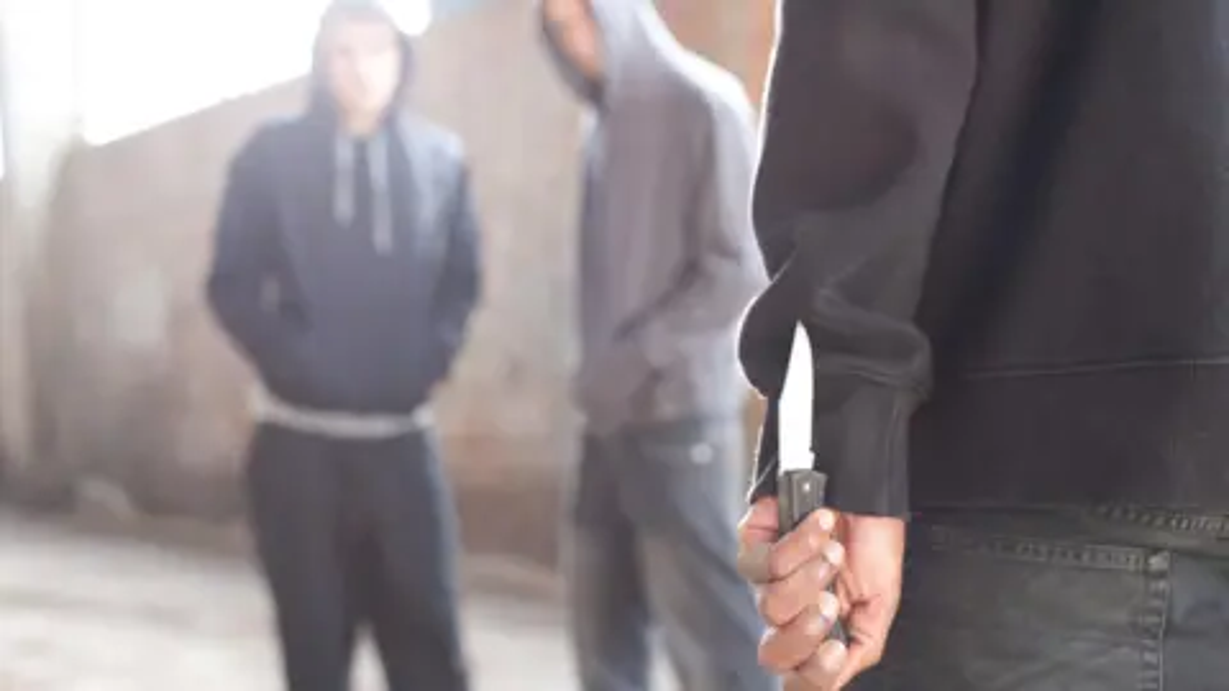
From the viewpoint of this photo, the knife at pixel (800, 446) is 1.64 meters away.
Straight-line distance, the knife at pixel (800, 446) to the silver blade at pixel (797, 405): 0.03 meters.
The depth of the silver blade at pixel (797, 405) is 1.64 meters.
